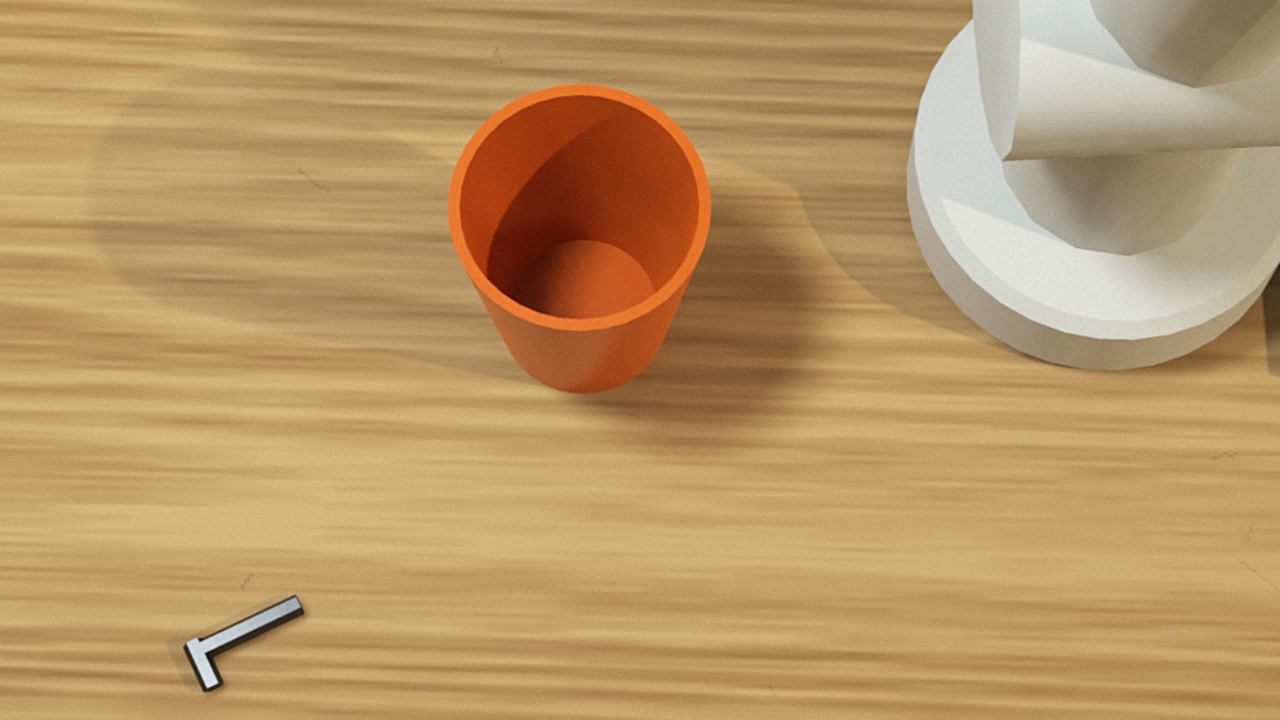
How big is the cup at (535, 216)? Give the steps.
True size ≈ 6.6 cm
Opposite edges: (452, 179), (687, 283)
Apparent size = √((687 - 452)² + (283 - 179)²) = 257 px
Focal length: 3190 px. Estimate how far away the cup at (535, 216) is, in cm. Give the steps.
Distance = focal length · true size / apparent size = 3190 · 6.6 / 257 = 81.9 cm
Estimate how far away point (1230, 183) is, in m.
0.875
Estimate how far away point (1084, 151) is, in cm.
77.1
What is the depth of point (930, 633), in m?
0.871
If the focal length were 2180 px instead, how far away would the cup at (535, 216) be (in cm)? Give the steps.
Distance = focal length · true size / apparent size = 2180 · 6.6 / 257 = 56.0 cm
